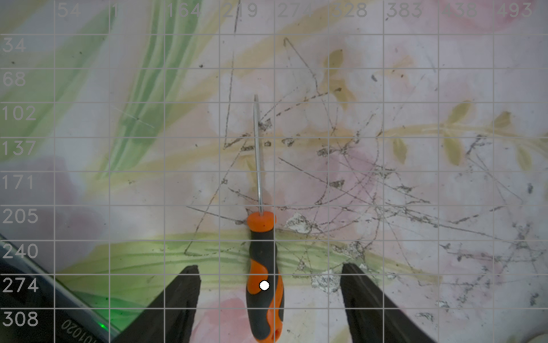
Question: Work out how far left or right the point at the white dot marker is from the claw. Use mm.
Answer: 4 mm left

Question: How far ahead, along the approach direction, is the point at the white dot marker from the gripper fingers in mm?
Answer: around 15 mm

